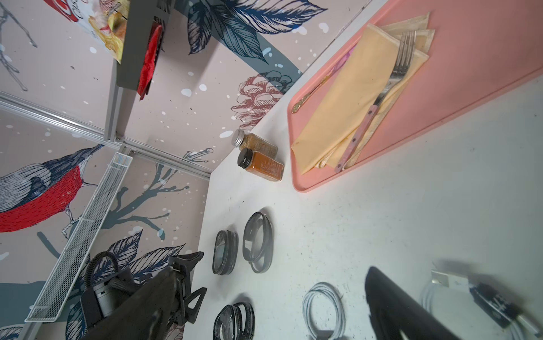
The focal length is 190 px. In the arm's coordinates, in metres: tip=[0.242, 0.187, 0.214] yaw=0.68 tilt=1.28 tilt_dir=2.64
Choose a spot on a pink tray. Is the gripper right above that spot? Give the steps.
Pink tray: pixel (485, 53)
Where the gripper would land: (423, 298)
Gap right in the picture: about 0.155 m
Gap up in the picture: about 0.218 m
Picture right, in the arm's axes = (cos(yaw), sin(yaw)) = (cos(0.68), sin(0.68)) = (0.778, 0.629)
Picture up, in the arm's axes = (-sin(yaw), cos(yaw)) = (-0.629, 0.778)
Move = gap right * picture right + gap up * picture up = 0.155 * (0.778, 0.629) + 0.218 * (-0.629, 0.778) = (-0.017, 0.267) m
Target = tip + move = (0.242, 0.187) + (-0.017, 0.267) = (0.225, 0.454) m
Length of the move = sqrt((-0.017)^2 + 0.267^2) = 0.268 m
Lined up (within 0.02 m)? 0.268 >= 0.02, so no
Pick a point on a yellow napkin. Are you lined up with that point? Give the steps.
Yellow napkin: pixel (362, 77)
Where the gripper would land: (423, 298)
Gap right in the picture: about 0.038 m, ignoring height (the point only appears left of the landing spot because of the viewpoint)
Gap up in the picture: about 0.311 m
Picture right, in the arm's axes = (cos(yaw), sin(yaw)) = (cos(0.68), sin(0.68)) = (0.778, 0.629)
Picture up, in the arm's axes = (-sin(yaw), cos(yaw)) = (-0.629, 0.778)
Move = gap right * picture right + gap up * picture up = 0.038 * (0.778, 0.629) + 0.311 * (-0.629, 0.778) = (-0.166, 0.266) m
Target = tip + move = (0.242, 0.187) + (-0.166, 0.266) = (0.076, 0.453) m
Length of the move = sqrt((-0.166)^2 + 0.266^2) = 0.314 m
Lined up (within 0.02 m)? 0.314 >= 0.02, so no
